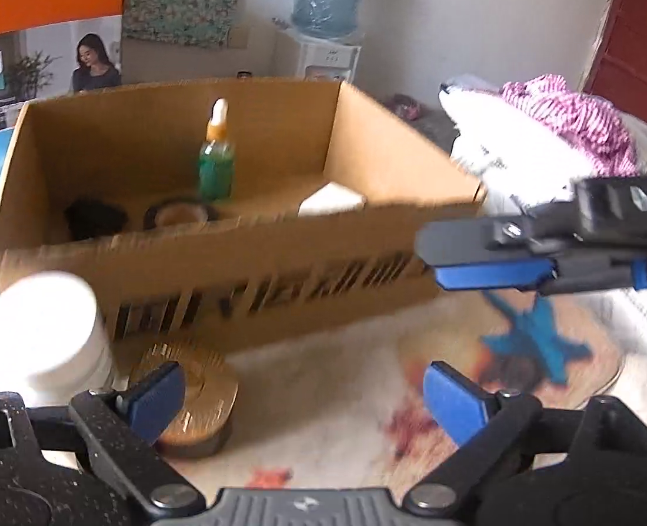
(1) how far away is the cardboard box at (242, 275) from the camera in this shot
Give it in mm.
Solution: 245
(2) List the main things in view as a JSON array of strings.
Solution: ["cardboard box", "green dropper bottle", "white jar", "roll of brown tape", "black ring-shaped object", "small white object", "water dispenser", "pink and white cloth", "patterned mat", "gripper"]
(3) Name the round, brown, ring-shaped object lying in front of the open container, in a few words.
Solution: roll of brown tape
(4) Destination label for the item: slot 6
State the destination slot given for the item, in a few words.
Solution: slot 6
(5) Depth of the green dropper bottle at (216, 160) from the viewer? Give it in mm.
Solution: 390
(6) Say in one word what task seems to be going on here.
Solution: Packing
